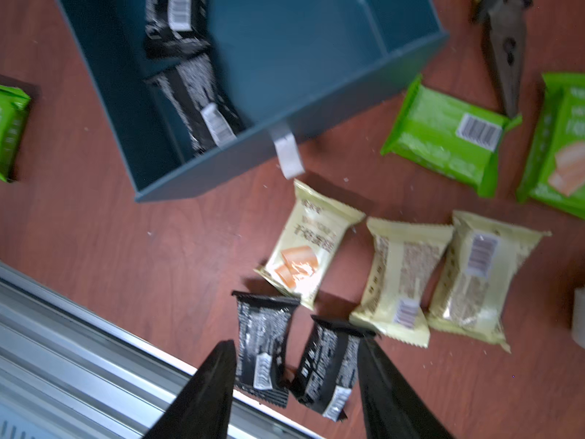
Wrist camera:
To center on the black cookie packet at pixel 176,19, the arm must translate left.
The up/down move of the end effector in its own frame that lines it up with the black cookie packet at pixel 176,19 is 129 mm up.
